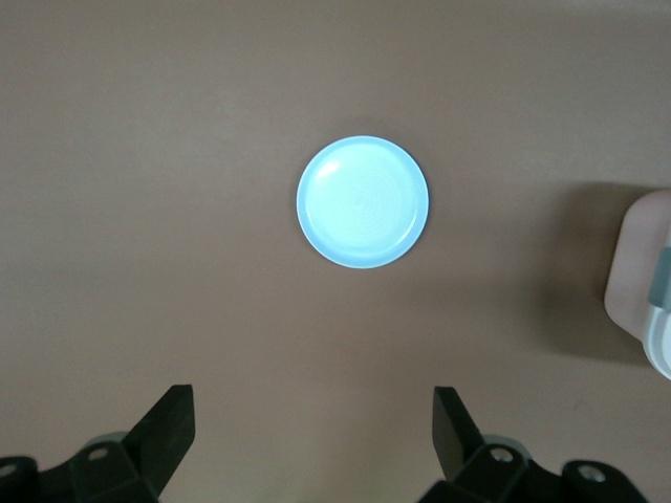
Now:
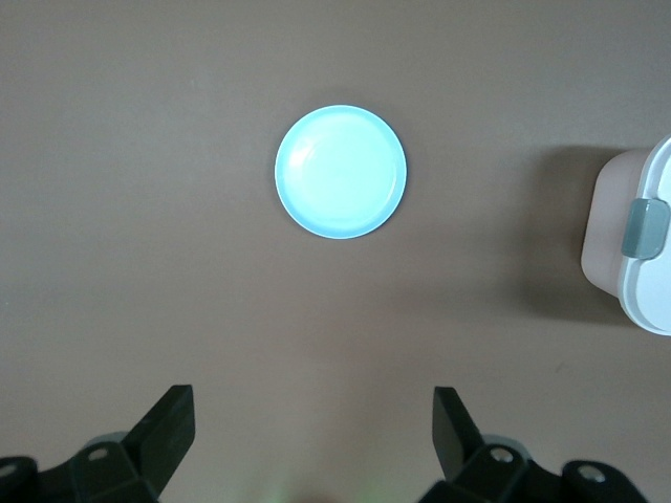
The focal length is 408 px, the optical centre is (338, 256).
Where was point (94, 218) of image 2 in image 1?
[120, 236]
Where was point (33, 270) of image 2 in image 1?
[59, 284]
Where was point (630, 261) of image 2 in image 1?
[657, 310]
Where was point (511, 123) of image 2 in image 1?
[537, 157]
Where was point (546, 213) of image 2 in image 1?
[570, 248]
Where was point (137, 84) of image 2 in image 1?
[166, 108]
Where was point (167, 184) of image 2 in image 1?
[191, 206]
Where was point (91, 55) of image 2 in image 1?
[123, 79]
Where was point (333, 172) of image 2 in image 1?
[355, 200]
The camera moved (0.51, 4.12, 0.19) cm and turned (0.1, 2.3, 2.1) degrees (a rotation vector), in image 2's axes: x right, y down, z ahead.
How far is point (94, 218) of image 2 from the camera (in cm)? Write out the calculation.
In image 1: (120, 236)
Lens distortion: small
Without the rotation = (120, 236) rotated by (-0.1, -2.3, -2.1) degrees = (98, 245)
Parallax in y = 245 - 218 = 27 px
Pixels from centre = 245 - 256 = -11 px
Depth = (focal length * move down - pixels from centre * move ahead) / parallax = (408 * 4.12 - (-11) * 0.19) / 27 = (1680.96 - (-2.09)) / 27 = 1683.05 / 27 = 62.3 cm
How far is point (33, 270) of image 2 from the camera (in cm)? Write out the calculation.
In image 1: (59, 284)
Lens distortion: small
Without the rotation = (59, 284) rotated by (-0.1, -2.3, -2.1) degrees = (36, 296)
Parallax in y = 296 - 270 = 26 px
Pixels from centre = 296 - 256 = 40 px
Depth = (focal length * move down - pixels from centre * move ahead) / parallax = (408 * 4.12 - 40 * 0.19) / 26 = (1680.96 - 7.6) / 26 = 1673.36 / 26 = 64.4 cm
